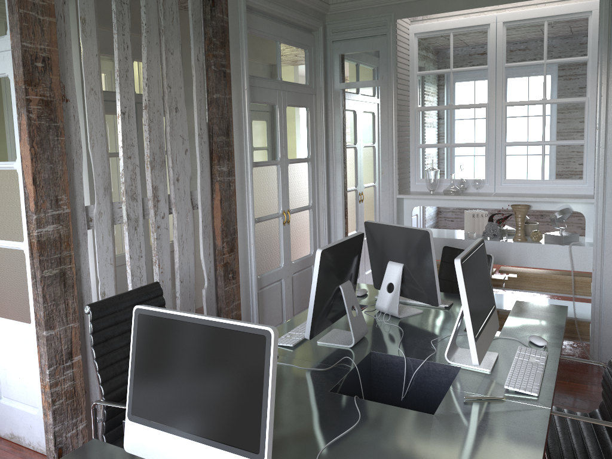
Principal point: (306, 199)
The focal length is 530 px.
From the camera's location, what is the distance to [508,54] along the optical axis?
4311 millimetres

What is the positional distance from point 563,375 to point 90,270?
12.1ft

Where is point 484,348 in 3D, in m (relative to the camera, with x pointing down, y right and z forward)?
(0.60, 0.72, 2.13)

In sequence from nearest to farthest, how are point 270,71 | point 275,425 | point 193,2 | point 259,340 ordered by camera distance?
point 259,340
point 275,425
point 193,2
point 270,71

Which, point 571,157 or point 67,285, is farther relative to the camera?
point 571,157

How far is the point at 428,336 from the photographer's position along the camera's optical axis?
253 cm

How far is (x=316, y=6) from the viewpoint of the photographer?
4.41m

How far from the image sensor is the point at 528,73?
168 inches

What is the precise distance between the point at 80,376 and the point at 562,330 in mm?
2324

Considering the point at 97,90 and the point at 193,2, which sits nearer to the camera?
the point at 97,90

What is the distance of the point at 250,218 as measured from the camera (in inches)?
146

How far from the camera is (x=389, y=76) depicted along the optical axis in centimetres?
442

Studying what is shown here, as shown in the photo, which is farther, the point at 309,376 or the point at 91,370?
the point at 91,370

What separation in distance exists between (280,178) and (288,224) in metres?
0.39

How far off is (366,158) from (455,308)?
298 centimetres

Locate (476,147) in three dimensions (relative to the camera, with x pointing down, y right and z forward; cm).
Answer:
(-44, 146, 451)

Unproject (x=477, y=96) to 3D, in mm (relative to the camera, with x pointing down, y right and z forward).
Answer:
(-872, 1445, 4465)

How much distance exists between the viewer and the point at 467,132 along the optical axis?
4.54 meters

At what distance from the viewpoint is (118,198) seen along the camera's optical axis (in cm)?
573

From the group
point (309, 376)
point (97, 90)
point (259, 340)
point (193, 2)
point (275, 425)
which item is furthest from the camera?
point (193, 2)

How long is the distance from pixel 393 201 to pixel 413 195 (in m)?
0.18

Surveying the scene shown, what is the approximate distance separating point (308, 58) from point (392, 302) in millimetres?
2465

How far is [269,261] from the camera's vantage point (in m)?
4.06
